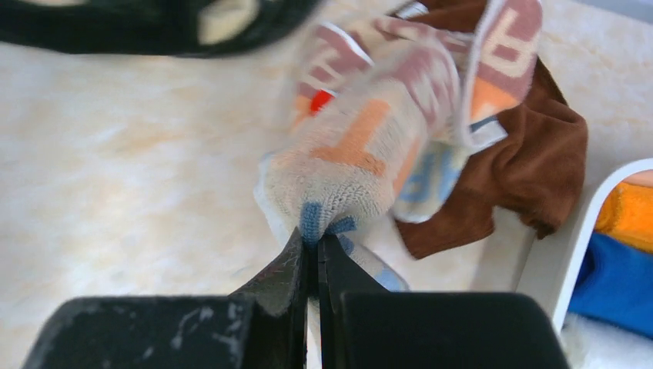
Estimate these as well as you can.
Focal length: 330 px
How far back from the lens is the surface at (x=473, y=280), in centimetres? 30.6 centimetres from the camera.
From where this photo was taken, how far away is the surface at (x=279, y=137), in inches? 12.0 inches or so.
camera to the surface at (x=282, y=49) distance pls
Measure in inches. About 12.2 inches.
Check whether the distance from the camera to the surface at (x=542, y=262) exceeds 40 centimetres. No.
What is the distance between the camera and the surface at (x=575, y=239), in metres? 0.231 metres, roughly.
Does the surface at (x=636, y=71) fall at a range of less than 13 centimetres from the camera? No.
